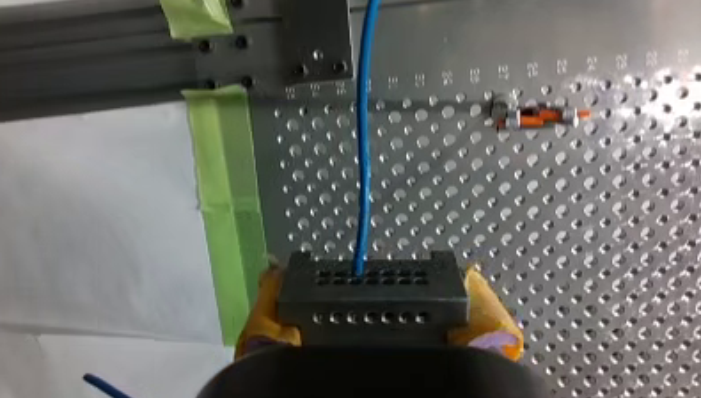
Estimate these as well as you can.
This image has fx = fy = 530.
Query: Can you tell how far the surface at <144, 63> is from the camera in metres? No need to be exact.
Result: 0.43 meters
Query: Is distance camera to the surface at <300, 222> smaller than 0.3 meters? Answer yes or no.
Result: No
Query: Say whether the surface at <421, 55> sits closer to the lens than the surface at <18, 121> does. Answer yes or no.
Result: Yes
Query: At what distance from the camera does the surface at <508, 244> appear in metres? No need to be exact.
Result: 0.41 meters
